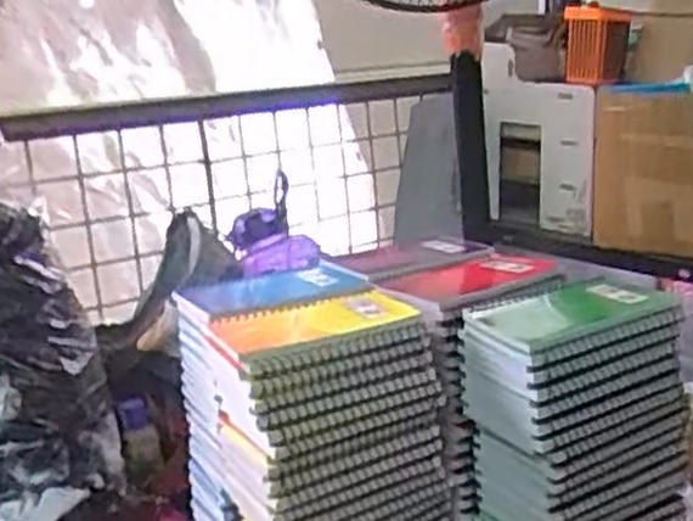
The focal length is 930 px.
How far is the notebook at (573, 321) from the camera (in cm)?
66.1
